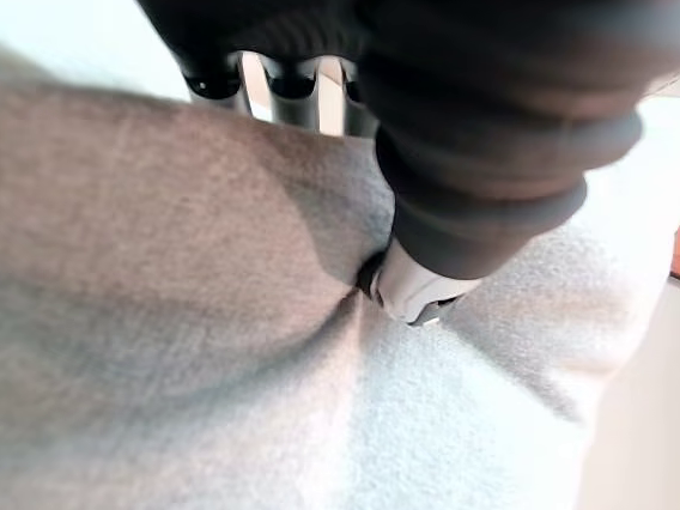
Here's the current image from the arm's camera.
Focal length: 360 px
pixel (408, 400) z-depth: 11.9 cm
dist pixel (430, 414) to pixel (103, 283): 10.5 cm
Distance (pixel (303, 99), pixel (408, 400)): 10.4 cm
